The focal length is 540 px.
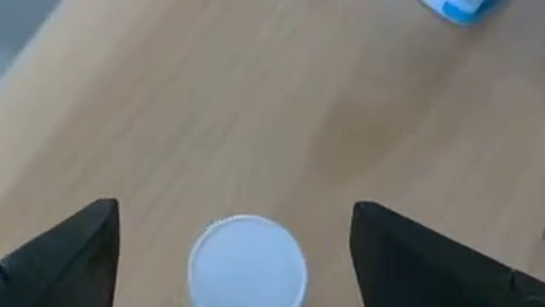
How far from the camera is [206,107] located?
20.0cm

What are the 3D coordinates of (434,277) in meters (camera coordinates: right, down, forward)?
(0.023, 0.018, 0.081)

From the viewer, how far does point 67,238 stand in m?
0.08

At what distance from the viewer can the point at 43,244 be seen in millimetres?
79

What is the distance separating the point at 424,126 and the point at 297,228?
6.0 centimetres

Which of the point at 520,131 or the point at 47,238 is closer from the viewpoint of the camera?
the point at 47,238

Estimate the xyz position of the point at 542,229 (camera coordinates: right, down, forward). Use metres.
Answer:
(0.089, 0.025, 0.194)

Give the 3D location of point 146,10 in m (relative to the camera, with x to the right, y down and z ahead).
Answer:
(-0.051, -0.058, 0.211)

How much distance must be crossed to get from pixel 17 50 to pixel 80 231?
135.2cm

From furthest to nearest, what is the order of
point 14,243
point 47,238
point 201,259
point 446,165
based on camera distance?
point 446,165 → point 14,243 → point 201,259 → point 47,238

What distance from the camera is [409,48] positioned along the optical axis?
0.702ft

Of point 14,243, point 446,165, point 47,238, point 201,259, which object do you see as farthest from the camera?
point 446,165

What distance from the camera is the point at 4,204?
0.592ft

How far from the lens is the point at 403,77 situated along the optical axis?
0.21m

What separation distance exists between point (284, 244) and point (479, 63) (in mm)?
131

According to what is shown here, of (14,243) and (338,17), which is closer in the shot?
(14,243)

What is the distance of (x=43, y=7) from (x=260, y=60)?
1292 mm

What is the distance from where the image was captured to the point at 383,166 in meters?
0.20

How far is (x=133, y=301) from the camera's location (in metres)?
0.17

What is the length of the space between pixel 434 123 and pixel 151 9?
117 millimetres

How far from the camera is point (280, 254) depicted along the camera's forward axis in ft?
0.39

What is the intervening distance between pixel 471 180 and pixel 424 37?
58 millimetres

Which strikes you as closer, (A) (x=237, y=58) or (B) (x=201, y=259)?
(B) (x=201, y=259)
